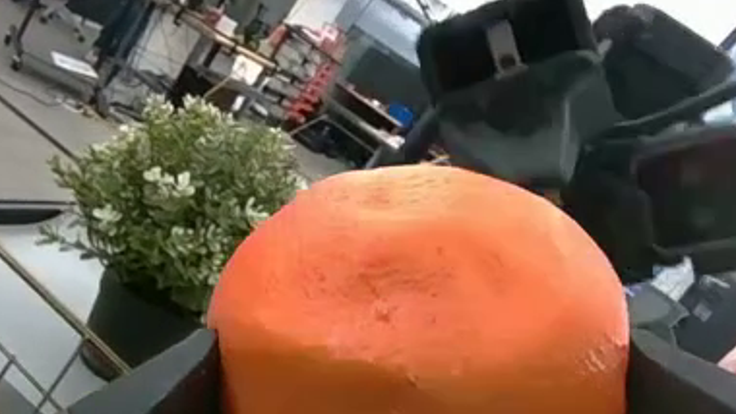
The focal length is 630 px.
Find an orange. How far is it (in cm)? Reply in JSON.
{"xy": [417, 345], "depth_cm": 8.5}
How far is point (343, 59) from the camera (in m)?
5.185
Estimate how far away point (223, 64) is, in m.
4.433
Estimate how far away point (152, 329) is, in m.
0.446
